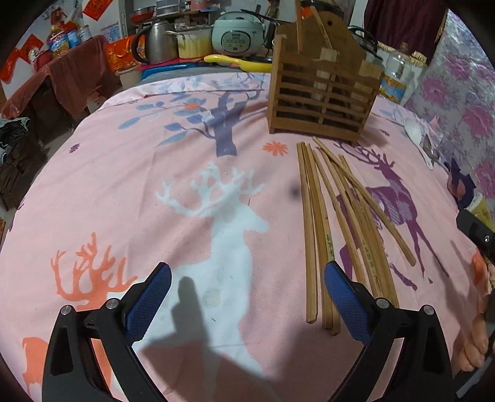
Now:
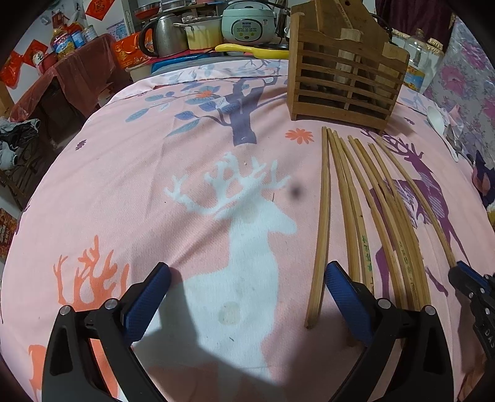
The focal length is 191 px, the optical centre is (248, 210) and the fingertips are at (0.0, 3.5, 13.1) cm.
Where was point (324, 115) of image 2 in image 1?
[299, 128]
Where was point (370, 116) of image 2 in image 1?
[343, 129]
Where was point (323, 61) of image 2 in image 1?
[301, 80]
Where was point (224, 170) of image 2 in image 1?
[208, 178]
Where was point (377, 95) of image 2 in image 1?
[351, 110]
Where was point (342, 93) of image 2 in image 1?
[317, 109]
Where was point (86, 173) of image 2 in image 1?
[82, 176]
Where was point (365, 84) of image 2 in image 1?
[339, 100]
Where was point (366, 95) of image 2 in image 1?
[340, 110]
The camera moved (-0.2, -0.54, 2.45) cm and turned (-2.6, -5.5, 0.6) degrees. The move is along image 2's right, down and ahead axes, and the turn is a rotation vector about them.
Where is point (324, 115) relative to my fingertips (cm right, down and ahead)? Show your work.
In image 1: (299, 128)
Lens distortion: too large to triangulate
Depth by eye ≈ 20.2 cm
Right of the camera ≈ 9.4 cm
Down from the camera ≈ -11.8 cm
From the fingertips = (right, down, depth) - fingertips = (9.4, -11.8, 20.2) - (0.0, 3.5, 13.1) = (9.4, -15.3, 7.1) cm
Between the fingers? no
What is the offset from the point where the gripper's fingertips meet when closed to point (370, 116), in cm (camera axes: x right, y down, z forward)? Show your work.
In image 1: (343, 129)
Lens distortion: too large to triangulate
Depth by eye ≈ 19.0 cm
Right of the camera ≈ 15.9 cm
Down from the camera ≈ -12.3 cm
From the fingertips = (right, down, depth) - fingertips = (15.9, -12.3, 19.0) - (0.0, 3.5, 13.1) = (15.9, -15.8, 5.9) cm
Between the fingers? no
